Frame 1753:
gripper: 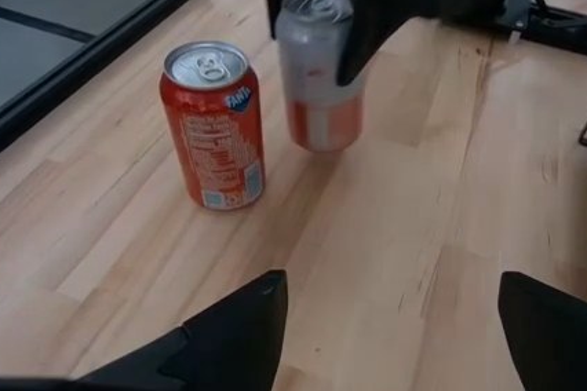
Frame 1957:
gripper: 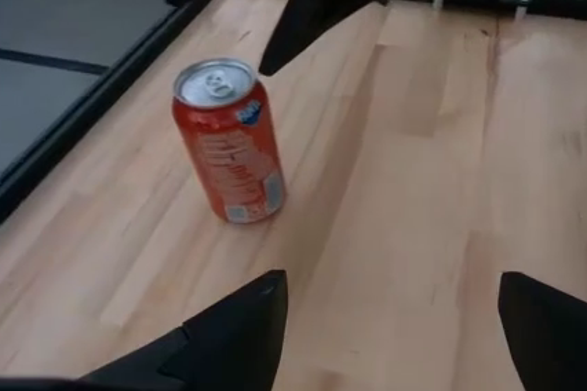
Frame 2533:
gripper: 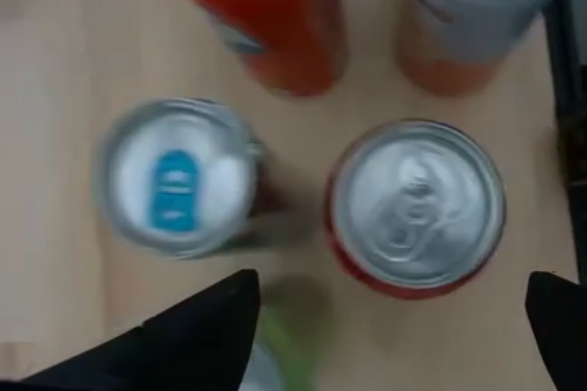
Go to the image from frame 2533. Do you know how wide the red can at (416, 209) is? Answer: ~0.059 m.
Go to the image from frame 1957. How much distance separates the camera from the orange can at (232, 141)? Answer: ~0.296 m.
